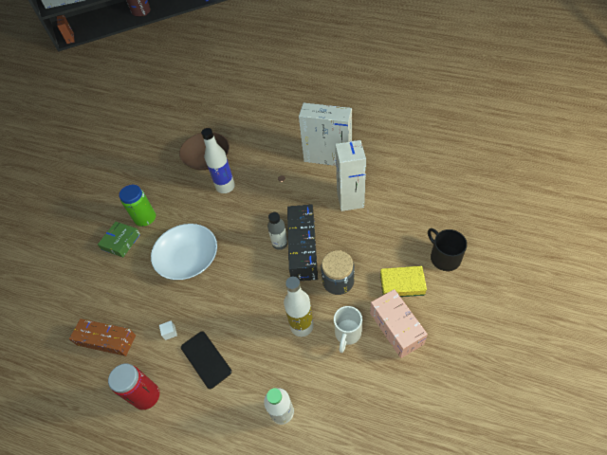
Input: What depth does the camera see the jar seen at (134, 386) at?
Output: about 1.02 m
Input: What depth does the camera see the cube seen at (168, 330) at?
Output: about 1.21 m
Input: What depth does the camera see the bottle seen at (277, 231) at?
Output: about 1.28 m
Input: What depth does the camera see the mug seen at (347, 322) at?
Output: about 1.20 m
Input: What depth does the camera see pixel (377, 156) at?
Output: about 1.52 m
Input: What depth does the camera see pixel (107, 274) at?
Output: about 1.35 m
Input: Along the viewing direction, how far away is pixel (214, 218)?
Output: about 1.43 m
